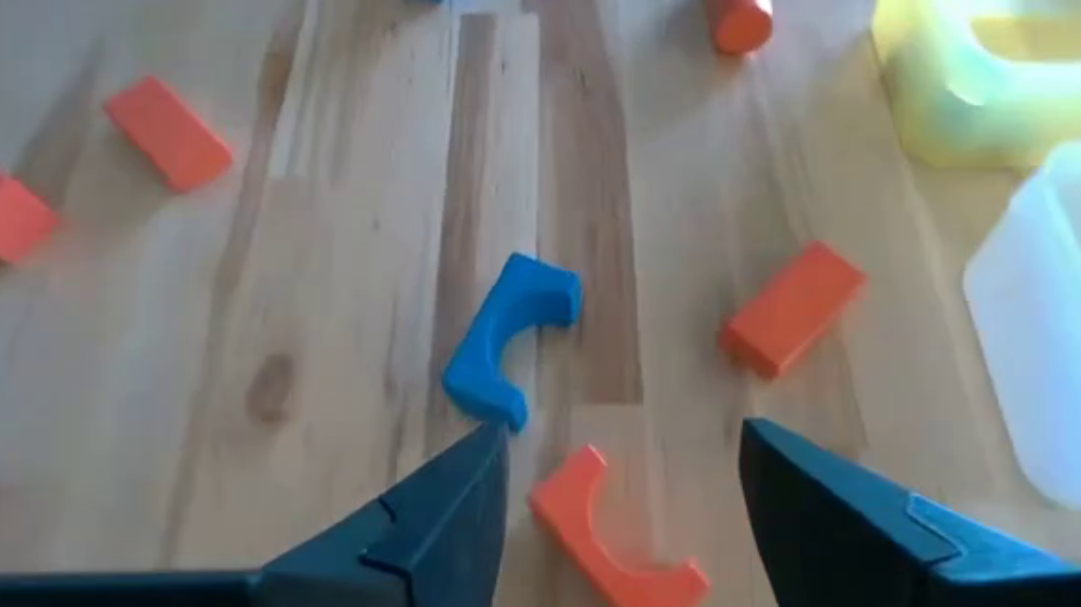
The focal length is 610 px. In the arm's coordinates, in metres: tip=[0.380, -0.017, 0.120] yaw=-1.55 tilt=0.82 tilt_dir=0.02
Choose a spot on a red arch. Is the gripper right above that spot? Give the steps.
Red arch: at (589, 551)
Where the gripper would land: (602, 534)
Gap right in the picture ~ -0.004 m
Gap up in the picture ~ -0.006 m
Picture right, in the arm's axes = (cos(yaw), sin(yaw)) = (cos(-1.55), sin(-1.55)) = (0.021, -1.000)
Picture up, in the arm's axes = (-sin(yaw), cos(yaw)) = (1.000, 0.021)
Move = gap right * picture right + gap up * picture up = -0.004 * (0.021, -1.000) + (-0.006) * (1.000, 0.021) = (-0.006, 0.004) m
Goal = tip + move = (0.380, -0.017) + (-0.006, 0.004) = (0.374, -0.013) m
Length of the move = sqrt((-0.006)**2 + 0.004**2) = 0.007 m
Lined up (within 0.02 m)? 0.007 < 0.02, so yes
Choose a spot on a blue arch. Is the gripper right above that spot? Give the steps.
Blue arch: at (485, 342)
Where the gripper would land: (602, 534)
Gap right in the picture ~ -0.043 m
Gap up in the picture ~ 0.069 m
Picture right, in the arm's axes = (cos(yaw), sin(yaw)) = (cos(-1.55), sin(-1.55)) = (0.021, -1.000)
Picture up, in the arm's axes = (-sin(yaw), cos(yaw)) = (1.000, 0.021)
Move = gap right * picture right + gap up * picture up = -0.043 * (0.021, -1.000) + 0.069 * (1.000, 0.021) = (0.068, 0.044) m
Goal = tip + move = (0.380, -0.017) + (0.068, 0.044) = (0.448, 0.027) m
Length of the move = sqrt(0.068**2 + 0.044**2) = 0.081 m
Lined up (within 0.02 m)? 0.081 >= 0.02, so no
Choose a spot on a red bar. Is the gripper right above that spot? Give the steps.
Red bar: at (792, 307)
Where the gripper would land: (602, 534)
Gap right in the picture ~ 0.081 m
Gap up in the picture ~ 0.093 m
Picture right, in the arm's axes = (cos(yaw), sin(yaw)) = (cos(-1.55), sin(-1.55)) = (0.021, -1.000)
Picture up, in the arm's axes = (-sin(yaw), cos(yaw)) = (1.000, 0.021)
Move = gap right * picture right + gap up * picture up = 0.081 * (0.021, -1.000) + 0.093 * (1.000, 0.021) = (0.095, -0.079) m
Goal = tip + move = (0.380, -0.017) + (0.095, -0.079) = (0.475, -0.096) m
Length of the move = sqrt(0.095**2 + (-0.079)**2) = 0.124 m
Lined up (within 0.02 m)? 0.124 >= 0.02, so no
